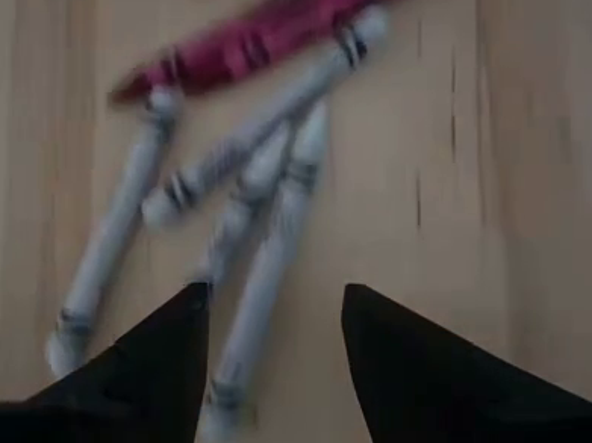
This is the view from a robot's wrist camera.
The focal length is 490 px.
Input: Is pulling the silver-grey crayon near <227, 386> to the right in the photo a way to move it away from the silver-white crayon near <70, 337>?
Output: Yes.
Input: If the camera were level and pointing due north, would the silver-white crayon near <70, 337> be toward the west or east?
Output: West.
